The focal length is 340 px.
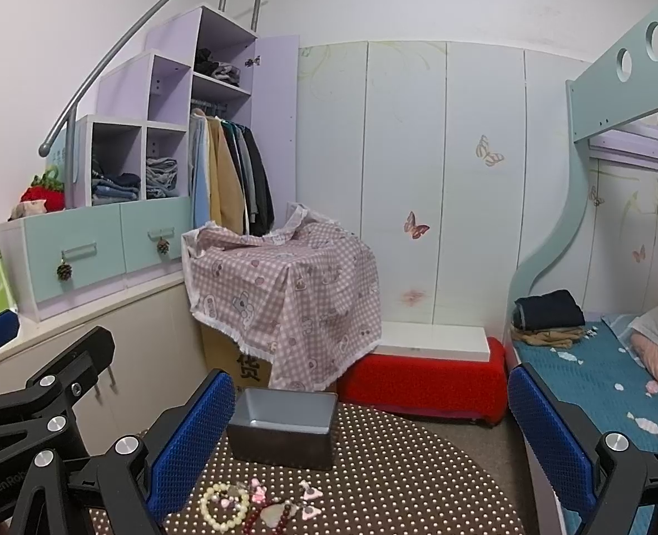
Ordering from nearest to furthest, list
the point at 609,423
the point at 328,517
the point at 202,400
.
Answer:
the point at 202,400
the point at 328,517
the point at 609,423

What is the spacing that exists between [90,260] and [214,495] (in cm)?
88.7

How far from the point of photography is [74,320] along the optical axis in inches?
30.19

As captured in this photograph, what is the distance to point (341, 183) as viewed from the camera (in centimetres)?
171.9

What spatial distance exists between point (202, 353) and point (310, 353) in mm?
480

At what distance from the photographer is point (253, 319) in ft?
3.55

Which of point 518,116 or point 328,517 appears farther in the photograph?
point 518,116

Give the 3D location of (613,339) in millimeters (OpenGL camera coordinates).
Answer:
(1319, -335, -1178)

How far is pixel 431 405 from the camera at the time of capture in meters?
1.42

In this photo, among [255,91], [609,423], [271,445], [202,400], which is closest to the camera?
[202,400]

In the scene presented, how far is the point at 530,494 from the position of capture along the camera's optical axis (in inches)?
35.57

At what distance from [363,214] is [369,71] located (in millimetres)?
756

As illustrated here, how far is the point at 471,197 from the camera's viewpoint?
1521 millimetres

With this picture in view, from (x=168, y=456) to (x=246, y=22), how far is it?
228.1 centimetres

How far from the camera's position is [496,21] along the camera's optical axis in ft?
4.19

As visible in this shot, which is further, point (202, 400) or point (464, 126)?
point (464, 126)

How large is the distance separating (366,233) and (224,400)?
65.07 inches

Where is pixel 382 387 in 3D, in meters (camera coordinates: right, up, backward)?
(0.236, -0.538, -1.471)

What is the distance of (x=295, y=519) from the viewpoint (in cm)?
31.7

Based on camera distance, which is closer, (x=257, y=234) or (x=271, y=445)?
(x=271, y=445)

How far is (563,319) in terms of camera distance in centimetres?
121.7

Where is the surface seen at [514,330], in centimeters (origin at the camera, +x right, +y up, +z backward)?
(83.1, -28.6, -137.6)

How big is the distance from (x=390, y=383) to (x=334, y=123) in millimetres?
1297
